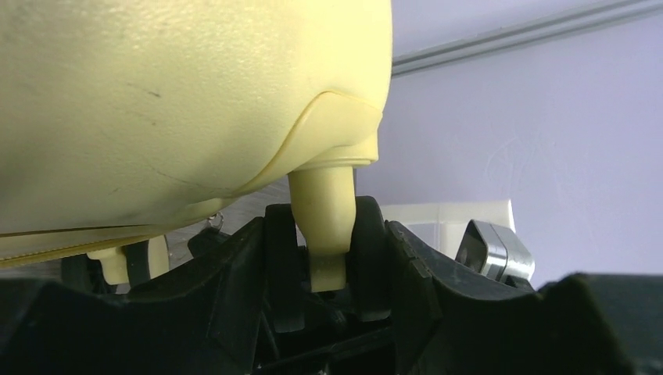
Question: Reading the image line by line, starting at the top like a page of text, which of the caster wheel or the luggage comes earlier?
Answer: the luggage

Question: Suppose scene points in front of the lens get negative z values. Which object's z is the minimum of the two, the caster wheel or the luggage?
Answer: the caster wheel

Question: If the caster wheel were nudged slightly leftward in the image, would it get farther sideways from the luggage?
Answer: no

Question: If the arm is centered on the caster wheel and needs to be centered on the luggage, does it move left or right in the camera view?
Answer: left

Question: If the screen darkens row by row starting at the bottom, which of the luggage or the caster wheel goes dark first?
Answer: the caster wheel

